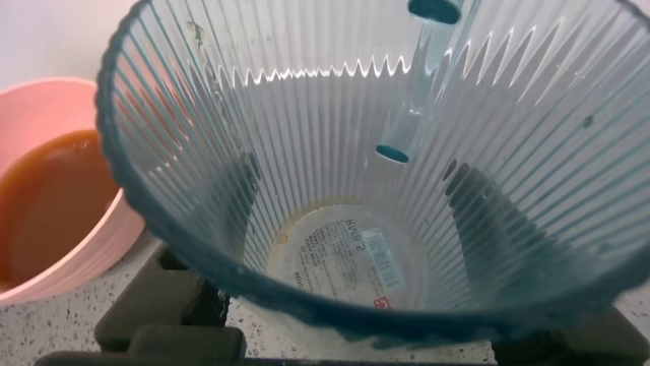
Operator: How far does the camera sit from the red liquid at pixel (46, 203)? Measure in cm. No need to be exact. Don't use digits.
Robot: twenty-four centimetres
Operator: I want to know how far the red liquid at pixel (46, 203) is from point (70, 307). Measure in cm. No need to be exact. Don't use digits.
Robot: eight centimetres
Operator: Between point (634, 305) and point (98, 188), which is further from where the shot was taken?
Robot: point (98, 188)
Operator: Does point (17, 194) sit beyond the 12 centimetres mark from the camera?
Robot: yes
Operator: At what distance from the camera does point (21, 84) appear? Measure in cm. No need to be exact. Don't use digits.
Robot: twenty-one centimetres
Operator: What is the depth value of point (121, 262)? Measure in cm. No need to be exact. Don't use digits.
Robot: twenty-three centimetres
